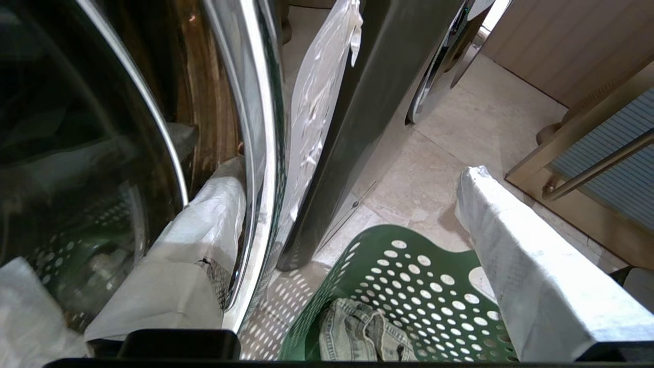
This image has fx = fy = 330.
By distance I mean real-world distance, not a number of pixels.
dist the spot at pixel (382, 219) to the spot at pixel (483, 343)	41.5 cm
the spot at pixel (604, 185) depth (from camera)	87.9 cm
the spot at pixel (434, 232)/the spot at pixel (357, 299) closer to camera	The spot at pixel (357, 299)
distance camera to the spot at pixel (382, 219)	87.1 cm
